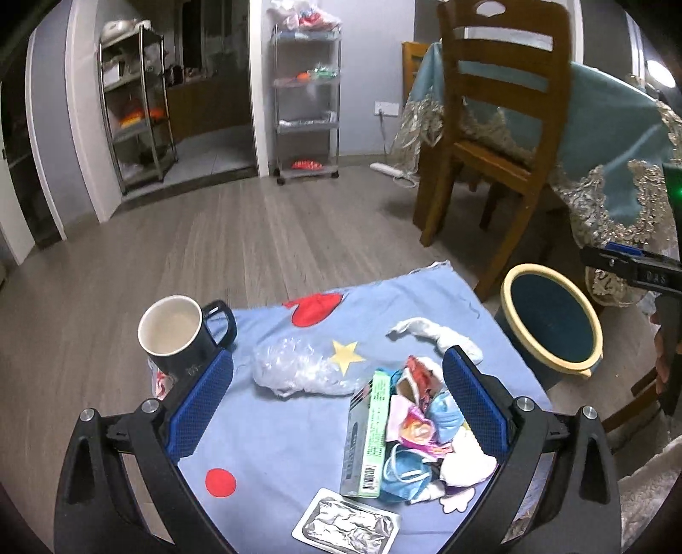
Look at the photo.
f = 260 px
Input: Looking at this photo, what's the depth of the point at x=434, y=128?
a. 302.0 centimetres b. 147.5 centimetres c. 35.2 centimetres d. 72.0 centimetres
Output: d
Input: Give me the range from the camera to the point at x=253, y=103.
a. 113.0 centimetres b. 56.4 centimetres c. 226.7 centimetres
Output: a
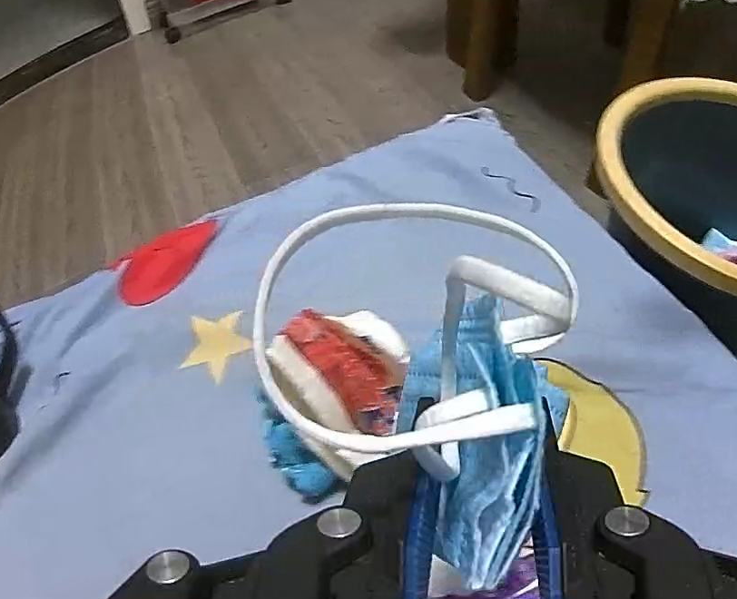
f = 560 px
Input: Looking at this photo, what's the depth of the point at x=44, y=368?
a. 15.9 centimetres b. 74.0 centimetres c. 34.3 centimetres d. 7.4 centimetres
Output: c
Input: Give me the range from the camera to the point at x=602, y=222.
a. 127.9 centimetres b. 68.5 centimetres
Output: b
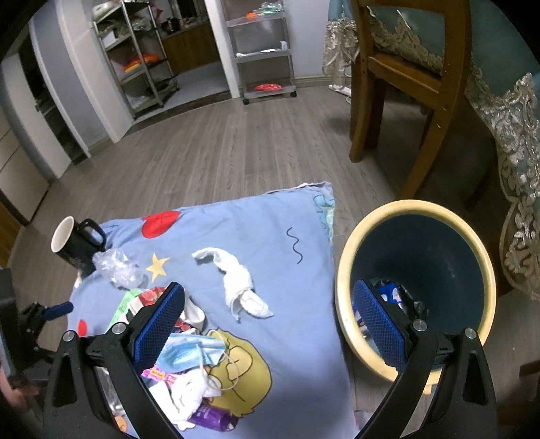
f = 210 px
Input: Looking at this photo, what's the depth of the point at x=357, y=217?
a. 108.4 centimetres b. 58.4 centimetres c. 201.5 centimetres
Output: b
Input: Give me the range from the camera to the point at x=375, y=330.
a. 7.9 centimetres b. 3.7 centimetres
Output: a
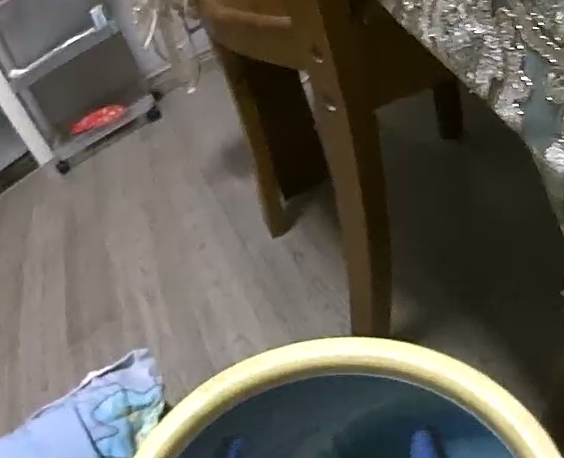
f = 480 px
Input: Looking at this photo, what's the depth of the point at x=491, y=198?
a. 333.9 centimetres b. 152.7 centimetres c. 69.8 centimetres d. 730.2 centimetres
Output: c
Input: Give me the range from the camera to the point at x=420, y=230.
a. 319.1 centimetres b. 148.6 centimetres c. 69.2 centimetres d. 685.4 centimetres
Output: c
